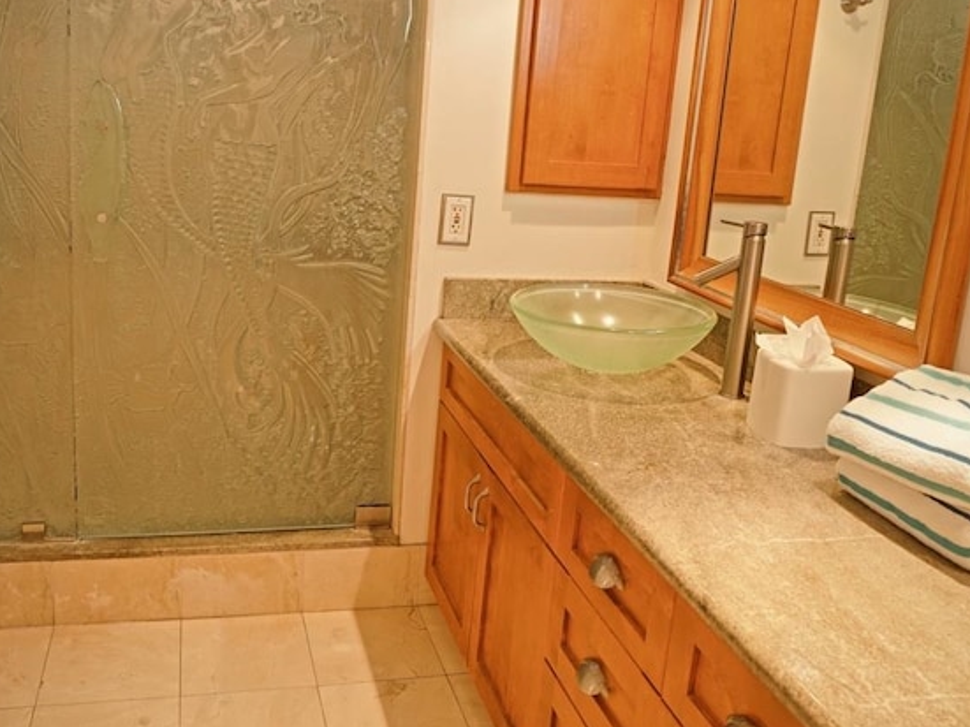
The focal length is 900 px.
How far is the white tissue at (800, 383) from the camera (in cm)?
150.5
